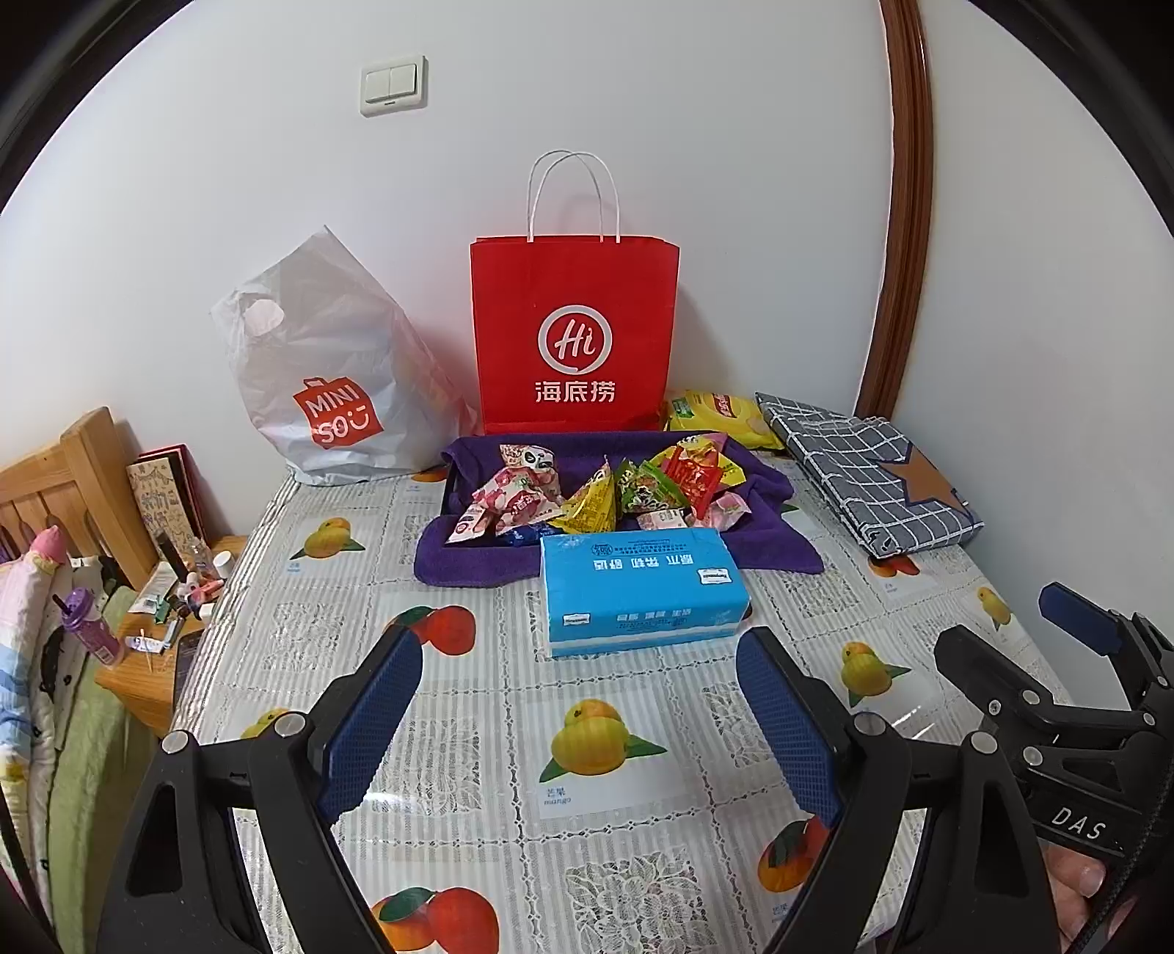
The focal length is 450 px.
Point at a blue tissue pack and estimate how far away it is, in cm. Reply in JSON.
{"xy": [639, 591], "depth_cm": 32.0}
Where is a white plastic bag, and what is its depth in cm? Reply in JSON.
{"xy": [331, 382], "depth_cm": 41.8}
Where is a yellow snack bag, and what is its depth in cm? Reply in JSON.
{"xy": [723, 415], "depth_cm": 60.2}
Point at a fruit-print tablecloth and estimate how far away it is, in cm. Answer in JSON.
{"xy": [588, 808], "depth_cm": 24.0}
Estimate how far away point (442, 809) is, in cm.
23.2
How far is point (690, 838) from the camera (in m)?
0.22
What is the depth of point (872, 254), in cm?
55.7
